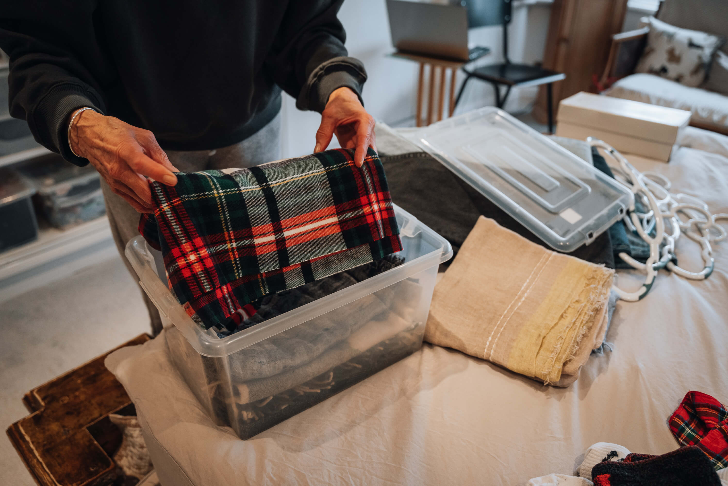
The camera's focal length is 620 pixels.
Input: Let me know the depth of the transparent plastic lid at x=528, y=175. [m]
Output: About 1.115 metres
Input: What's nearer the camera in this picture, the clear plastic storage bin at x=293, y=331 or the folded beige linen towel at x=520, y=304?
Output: The clear plastic storage bin
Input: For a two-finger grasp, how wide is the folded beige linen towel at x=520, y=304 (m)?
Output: About 0.250 metres
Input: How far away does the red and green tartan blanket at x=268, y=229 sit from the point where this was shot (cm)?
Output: About 74.3 centimetres
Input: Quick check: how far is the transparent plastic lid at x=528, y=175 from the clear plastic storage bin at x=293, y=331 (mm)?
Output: About 572 millimetres
